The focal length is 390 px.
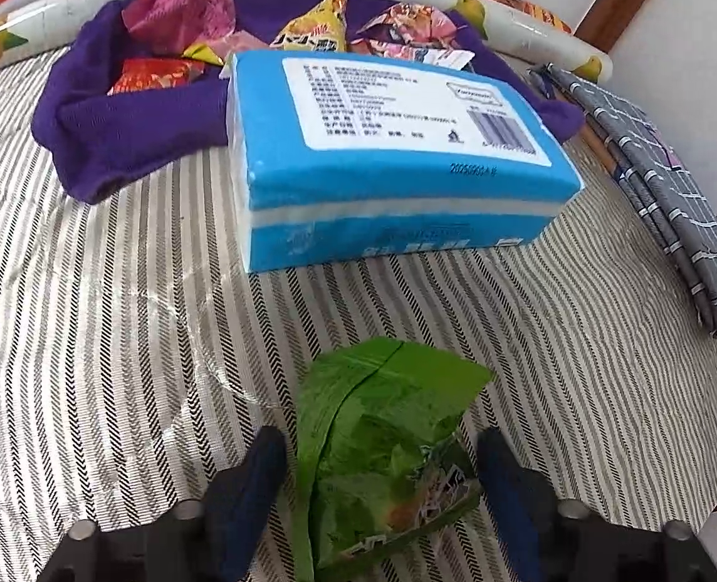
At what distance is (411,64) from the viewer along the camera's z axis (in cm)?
16.8

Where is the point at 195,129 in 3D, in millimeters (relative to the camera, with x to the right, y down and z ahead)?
(-81, -82, 168)

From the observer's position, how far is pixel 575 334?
18.4 cm

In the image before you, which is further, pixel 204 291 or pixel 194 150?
pixel 194 150

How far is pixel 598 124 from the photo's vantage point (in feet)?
1.022

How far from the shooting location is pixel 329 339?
147mm

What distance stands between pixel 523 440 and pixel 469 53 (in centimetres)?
21.8

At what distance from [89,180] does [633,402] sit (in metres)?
0.314

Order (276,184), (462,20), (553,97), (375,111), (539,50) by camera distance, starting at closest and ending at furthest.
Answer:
1. (276,184)
2. (375,111)
3. (462,20)
4. (553,97)
5. (539,50)

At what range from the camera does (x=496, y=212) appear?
16.6 centimetres

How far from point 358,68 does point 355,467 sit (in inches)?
6.12

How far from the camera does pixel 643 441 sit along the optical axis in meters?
0.163

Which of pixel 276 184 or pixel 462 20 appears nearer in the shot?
pixel 276 184

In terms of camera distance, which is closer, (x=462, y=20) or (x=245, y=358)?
(x=245, y=358)

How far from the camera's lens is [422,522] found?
0.324ft

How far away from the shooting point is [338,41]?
20.9 centimetres

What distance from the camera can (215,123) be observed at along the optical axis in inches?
6.72

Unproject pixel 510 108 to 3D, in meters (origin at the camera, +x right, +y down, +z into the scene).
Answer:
(0.075, -0.095, 0.170)

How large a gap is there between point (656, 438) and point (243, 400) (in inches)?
8.94

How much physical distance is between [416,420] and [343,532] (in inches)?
1.52

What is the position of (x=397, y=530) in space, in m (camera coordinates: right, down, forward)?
(0.010, 0.065, 0.090)

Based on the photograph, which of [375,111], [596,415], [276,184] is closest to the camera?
[276,184]

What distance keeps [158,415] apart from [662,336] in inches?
11.95
